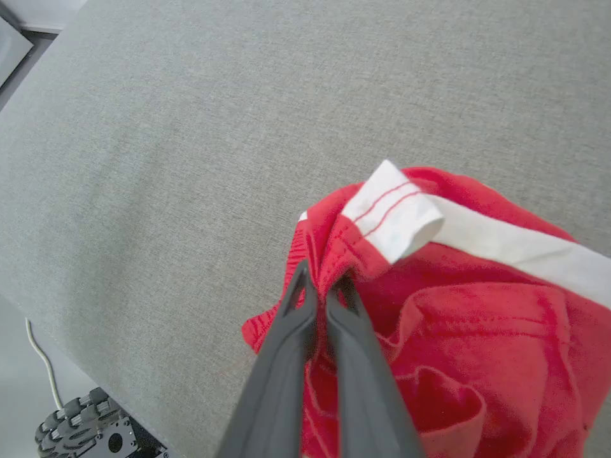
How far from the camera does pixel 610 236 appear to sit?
0.510ft

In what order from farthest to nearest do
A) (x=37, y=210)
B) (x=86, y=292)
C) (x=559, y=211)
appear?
1. (x=37, y=210)
2. (x=86, y=292)
3. (x=559, y=211)

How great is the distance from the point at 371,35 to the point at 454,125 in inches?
4.53

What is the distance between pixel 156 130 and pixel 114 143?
0.161 feet

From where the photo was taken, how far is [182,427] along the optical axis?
0.212 metres

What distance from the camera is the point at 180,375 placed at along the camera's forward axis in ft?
0.722

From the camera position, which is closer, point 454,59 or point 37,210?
point 454,59

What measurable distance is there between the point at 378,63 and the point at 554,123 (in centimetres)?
13.0

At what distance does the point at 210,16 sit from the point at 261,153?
0.208m

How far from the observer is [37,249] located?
0.998ft

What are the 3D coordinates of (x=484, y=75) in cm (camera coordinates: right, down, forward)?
(12.6, -10.9, 21.1)

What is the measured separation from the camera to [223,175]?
245 millimetres

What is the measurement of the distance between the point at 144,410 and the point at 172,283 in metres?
0.091

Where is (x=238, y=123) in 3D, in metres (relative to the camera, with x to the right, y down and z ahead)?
(-0.054, -0.087, 0.259)

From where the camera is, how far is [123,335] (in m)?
0.245

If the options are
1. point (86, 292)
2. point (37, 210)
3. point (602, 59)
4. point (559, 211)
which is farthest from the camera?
point (37, 210)

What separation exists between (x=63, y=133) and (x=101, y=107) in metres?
0.055

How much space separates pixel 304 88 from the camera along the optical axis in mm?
252

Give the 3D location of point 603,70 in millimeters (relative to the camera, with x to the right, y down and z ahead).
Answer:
(199, -106, 190)

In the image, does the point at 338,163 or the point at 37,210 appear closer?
the point at 338,163

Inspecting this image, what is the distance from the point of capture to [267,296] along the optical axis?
0.683 ft

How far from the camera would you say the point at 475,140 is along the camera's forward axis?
0.641 ft

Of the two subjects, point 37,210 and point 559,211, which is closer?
point 559,211
